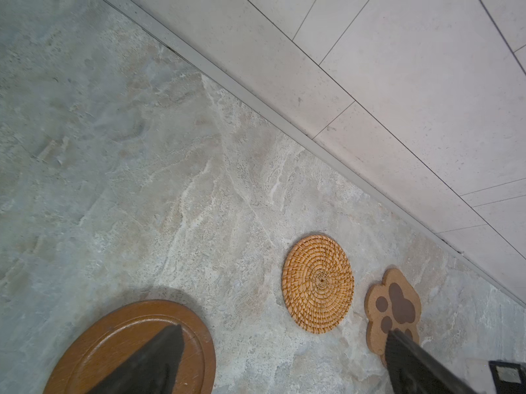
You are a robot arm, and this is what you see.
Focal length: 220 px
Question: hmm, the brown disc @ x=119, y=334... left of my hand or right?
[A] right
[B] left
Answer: [B]

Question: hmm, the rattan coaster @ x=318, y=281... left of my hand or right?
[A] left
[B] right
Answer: [B]

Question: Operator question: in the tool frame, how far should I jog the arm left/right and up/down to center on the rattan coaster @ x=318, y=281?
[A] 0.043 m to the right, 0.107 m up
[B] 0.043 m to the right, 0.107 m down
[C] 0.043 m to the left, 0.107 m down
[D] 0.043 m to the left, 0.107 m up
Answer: [B]

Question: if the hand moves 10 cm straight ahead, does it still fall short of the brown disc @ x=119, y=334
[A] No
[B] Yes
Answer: [A]

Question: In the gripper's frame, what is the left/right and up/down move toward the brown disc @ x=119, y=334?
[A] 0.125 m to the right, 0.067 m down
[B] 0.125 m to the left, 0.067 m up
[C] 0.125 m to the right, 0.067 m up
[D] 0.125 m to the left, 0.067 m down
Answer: [D]

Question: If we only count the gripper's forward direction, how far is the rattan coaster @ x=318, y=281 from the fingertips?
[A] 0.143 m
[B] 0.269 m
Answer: [A]

